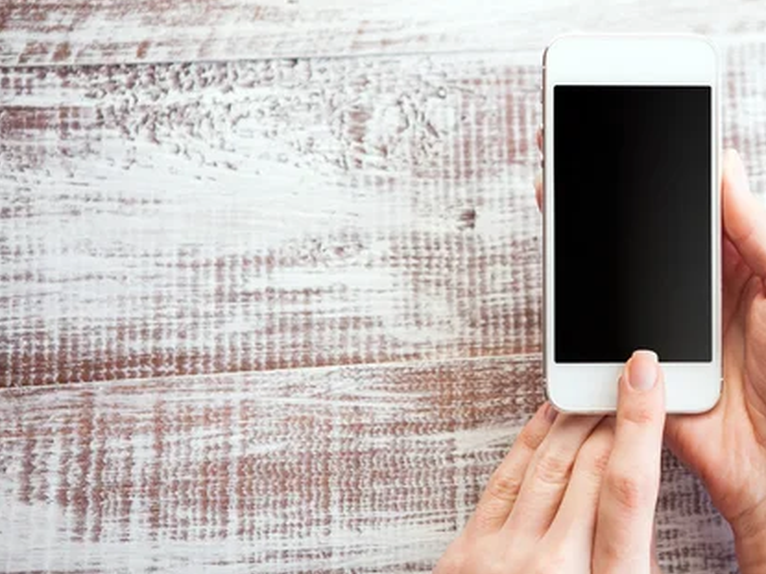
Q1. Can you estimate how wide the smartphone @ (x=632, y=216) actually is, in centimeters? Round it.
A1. Approx. 6 cm

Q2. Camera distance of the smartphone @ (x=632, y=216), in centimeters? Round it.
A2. Approx. 40 cm

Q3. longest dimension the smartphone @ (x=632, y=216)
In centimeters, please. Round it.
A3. Approx. 12 cm

